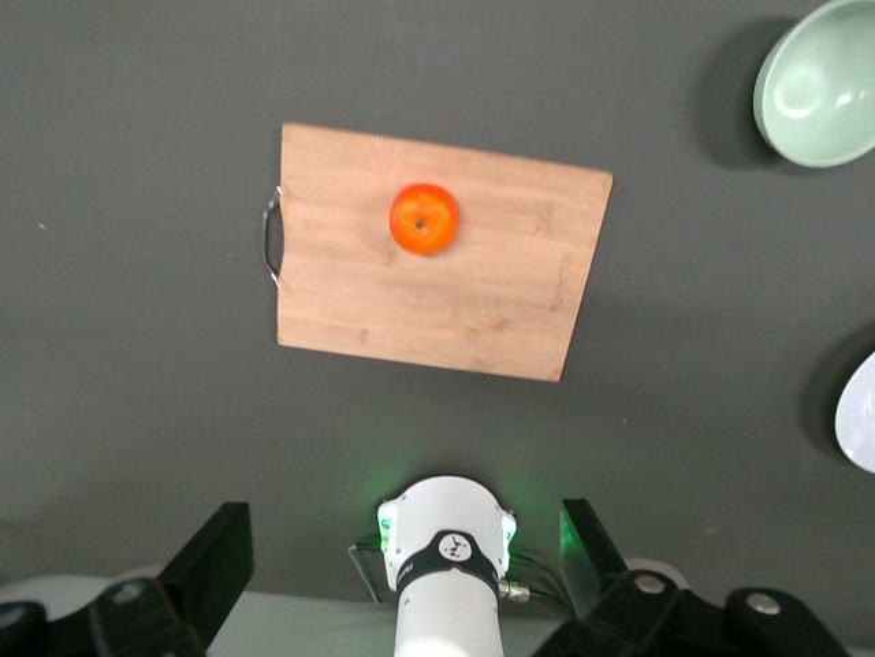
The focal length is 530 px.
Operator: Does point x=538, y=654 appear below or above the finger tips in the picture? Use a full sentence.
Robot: Point x=538, y=654 appears below the finger tips in the picture.
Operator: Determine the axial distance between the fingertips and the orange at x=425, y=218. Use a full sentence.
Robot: Ignoring sideways offset, the orange at x=425, y=218 is ahead of the fingertips along the gripper's axis by 34.0cm.
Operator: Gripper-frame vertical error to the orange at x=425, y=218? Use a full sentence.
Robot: For the arm to point straight at the orange at x=425, y=218, its up/down shift in the tool frame is 14.0cm up.
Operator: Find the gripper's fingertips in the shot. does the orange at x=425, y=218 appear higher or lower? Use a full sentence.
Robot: In the shot, the orange at x=425, y=218 appears higher than the gripper's fingertips.
